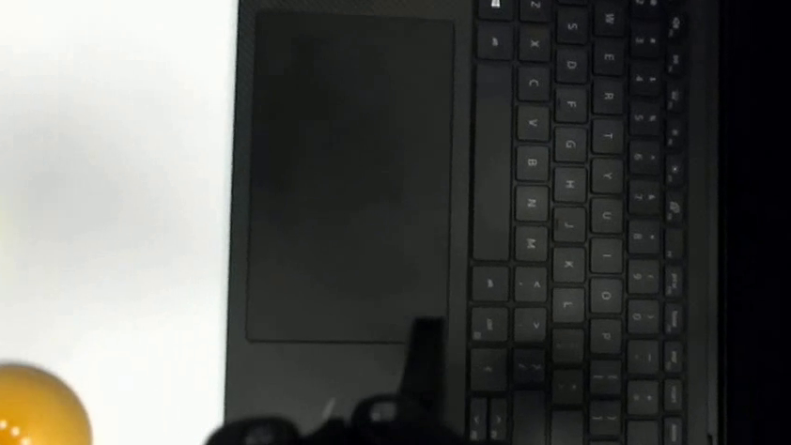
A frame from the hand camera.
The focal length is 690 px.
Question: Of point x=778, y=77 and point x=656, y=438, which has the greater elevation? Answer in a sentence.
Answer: It's point x=778, y=77.

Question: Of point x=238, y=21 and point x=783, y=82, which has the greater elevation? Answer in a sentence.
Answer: It's point x=783, y=82.

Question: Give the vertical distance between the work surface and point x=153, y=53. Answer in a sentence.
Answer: Its height is 0.0 cm.

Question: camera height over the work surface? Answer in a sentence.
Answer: It's 32.7 cm up.

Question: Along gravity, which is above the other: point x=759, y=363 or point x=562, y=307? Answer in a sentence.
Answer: It's point x=759, y=363.

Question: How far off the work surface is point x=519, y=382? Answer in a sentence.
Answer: It's 1.6 cm up.

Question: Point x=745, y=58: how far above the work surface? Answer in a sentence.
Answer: Its height is 3.5 cm.

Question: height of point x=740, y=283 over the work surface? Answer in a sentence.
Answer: Its height is 2.7 cm.

